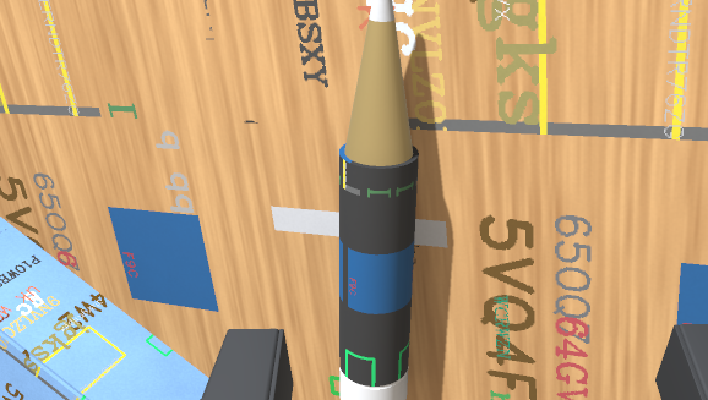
Could you check if the spot at pixel column 586, row 281 is closer to the camera than 10 cm? Nope
Measure how much further back the spot at pixel column 163, row 245 is relative to the marker at column 376, row 224. I need it in centimeters. 5.7
Please report the distance between the lens and the spot at pixel column 245, row 196. I need it in centimeters. 20.3
Looking at this photo, is the spot at pixel column 282, row 295 or the spot at pixel column 355, row 122 farther from where the picture was taken? spot at pixel column 282, row 295
Give the depth of the spot at pixel column 96, row 47 relative to the camera. I need it in centimeters. 20.3
Give me the depth of the spot at pixel column 431, row 269. I need it in centimeters. 18.8
